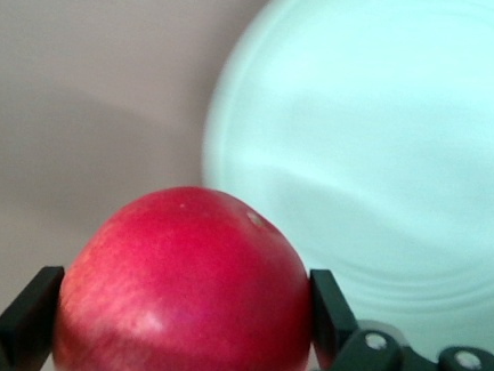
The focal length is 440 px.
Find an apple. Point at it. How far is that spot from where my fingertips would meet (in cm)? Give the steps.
Where the fingertips would meet: pixel (190, 281), depth ~ 16.4 cm
Apple: pixel (185, 296), depth ~ 11.8 cm
Ahead = object depth - fingertip depth = 11.8 - 16.4 = -4.6 cm
Right of the fingertips ~ 0.2 cm
Down from the fingertips ~ -1.3 cm
Total distance = sqrt(ahead**2 + right**2 + down**2) = sqrt((-4.6)**2 + 0.2**2 + (-1.3)**2) = 4.8 cm
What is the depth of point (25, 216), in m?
0.27
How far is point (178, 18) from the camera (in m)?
0.23
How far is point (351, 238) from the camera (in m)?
0.25
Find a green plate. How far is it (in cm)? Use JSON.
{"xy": [411, 129], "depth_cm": 23.5}
